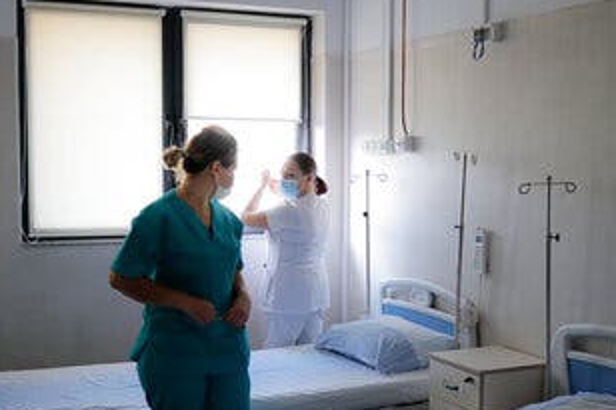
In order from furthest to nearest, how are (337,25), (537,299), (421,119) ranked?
1. (337,25)
2. (421,119)
3. (537,299)

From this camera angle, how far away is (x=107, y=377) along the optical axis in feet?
14.0

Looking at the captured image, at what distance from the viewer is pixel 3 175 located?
16.9ft

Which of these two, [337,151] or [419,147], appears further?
[337,151]

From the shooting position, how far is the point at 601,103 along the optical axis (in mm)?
3596

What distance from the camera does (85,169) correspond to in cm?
547

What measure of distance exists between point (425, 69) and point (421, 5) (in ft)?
1.08

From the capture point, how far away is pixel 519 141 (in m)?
4.10

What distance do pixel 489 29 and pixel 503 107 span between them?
36cm

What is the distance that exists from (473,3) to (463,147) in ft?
2.15

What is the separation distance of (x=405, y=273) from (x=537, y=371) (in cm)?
134

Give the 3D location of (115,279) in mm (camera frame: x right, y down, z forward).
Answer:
(-639, 247, 3216)

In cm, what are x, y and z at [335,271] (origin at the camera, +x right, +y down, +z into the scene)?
(17, 40, 583)

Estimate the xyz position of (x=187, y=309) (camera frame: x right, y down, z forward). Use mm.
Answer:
(-403, 348, 3213)

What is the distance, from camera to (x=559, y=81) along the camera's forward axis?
3846 mm

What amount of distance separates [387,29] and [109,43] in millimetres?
1558

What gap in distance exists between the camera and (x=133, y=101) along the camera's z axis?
5566mm

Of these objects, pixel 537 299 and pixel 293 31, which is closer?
pixel 537 299

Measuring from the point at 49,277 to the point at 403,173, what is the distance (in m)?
2.01

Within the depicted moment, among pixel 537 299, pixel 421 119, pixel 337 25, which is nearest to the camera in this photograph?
pixel 537 299

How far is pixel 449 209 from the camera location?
4.63 meters

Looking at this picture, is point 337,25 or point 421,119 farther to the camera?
point 337,25

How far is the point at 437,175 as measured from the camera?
15.6 ft
